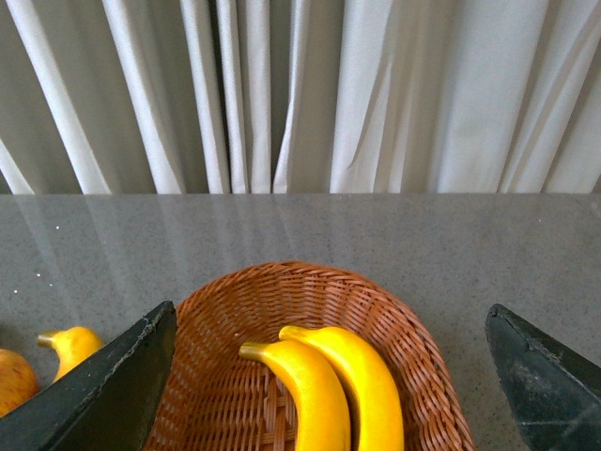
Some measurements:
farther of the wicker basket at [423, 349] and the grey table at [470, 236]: grey table
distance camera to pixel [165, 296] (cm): 45
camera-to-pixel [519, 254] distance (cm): 51
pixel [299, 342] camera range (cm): 34
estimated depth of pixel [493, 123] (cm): 57
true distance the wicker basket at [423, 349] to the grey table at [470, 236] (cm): 30
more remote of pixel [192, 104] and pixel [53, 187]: pixel [53, 187]
